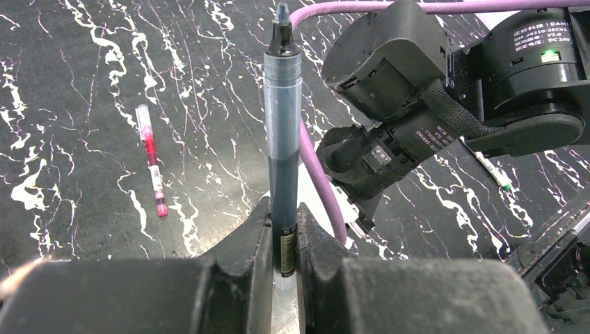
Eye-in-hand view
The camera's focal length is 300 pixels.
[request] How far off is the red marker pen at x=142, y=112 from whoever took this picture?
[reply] roughly 37.0cm
